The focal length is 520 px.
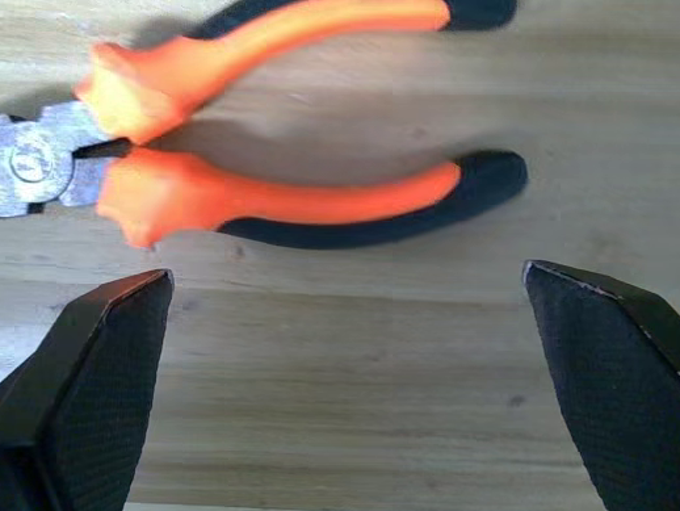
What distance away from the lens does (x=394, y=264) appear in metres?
0.13

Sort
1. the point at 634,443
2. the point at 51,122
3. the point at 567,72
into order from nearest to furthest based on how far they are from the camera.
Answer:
the point at 634,443 → the point at 51,122 → the point at 567,72

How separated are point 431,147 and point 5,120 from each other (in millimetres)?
96

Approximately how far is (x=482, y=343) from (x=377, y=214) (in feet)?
0.15

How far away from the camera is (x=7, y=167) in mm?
106

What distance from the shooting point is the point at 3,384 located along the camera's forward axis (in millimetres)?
60

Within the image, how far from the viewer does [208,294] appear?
13.0cm

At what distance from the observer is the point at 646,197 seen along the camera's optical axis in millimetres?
133

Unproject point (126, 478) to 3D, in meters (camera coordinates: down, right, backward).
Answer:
(0.033, -0.032, -0.075)

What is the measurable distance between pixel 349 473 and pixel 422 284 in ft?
0.19

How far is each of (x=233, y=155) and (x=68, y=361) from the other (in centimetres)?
7.0

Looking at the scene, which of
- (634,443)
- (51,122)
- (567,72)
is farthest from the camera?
(567,72)

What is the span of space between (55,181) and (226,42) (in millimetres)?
47

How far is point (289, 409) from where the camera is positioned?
0.460 feet

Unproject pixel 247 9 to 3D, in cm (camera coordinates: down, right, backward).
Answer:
(-5.2, -1.9, -10.6)

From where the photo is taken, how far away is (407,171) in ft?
0.41

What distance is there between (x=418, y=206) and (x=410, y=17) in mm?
41

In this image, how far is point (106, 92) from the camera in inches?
3.96

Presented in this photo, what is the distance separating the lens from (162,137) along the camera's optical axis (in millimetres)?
116

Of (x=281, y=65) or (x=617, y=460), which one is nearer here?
(x=617, y=460)

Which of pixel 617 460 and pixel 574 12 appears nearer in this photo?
pixel 617 460

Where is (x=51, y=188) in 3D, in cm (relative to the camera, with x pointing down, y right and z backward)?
(-1.4, -6.2, -10.7)

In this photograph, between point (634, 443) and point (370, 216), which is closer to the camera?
point (634, 443)
